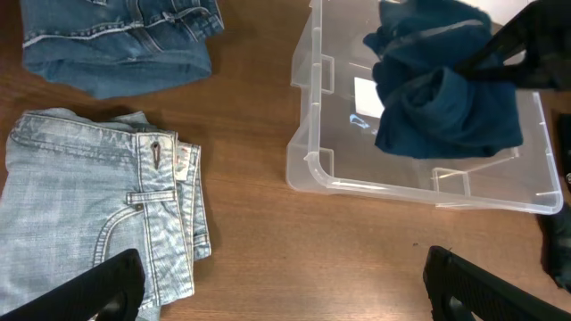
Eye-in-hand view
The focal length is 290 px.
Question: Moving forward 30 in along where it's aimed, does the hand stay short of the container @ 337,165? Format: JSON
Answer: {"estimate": false}

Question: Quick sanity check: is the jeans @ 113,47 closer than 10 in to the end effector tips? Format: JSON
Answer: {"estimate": false}

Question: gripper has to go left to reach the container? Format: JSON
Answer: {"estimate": false}

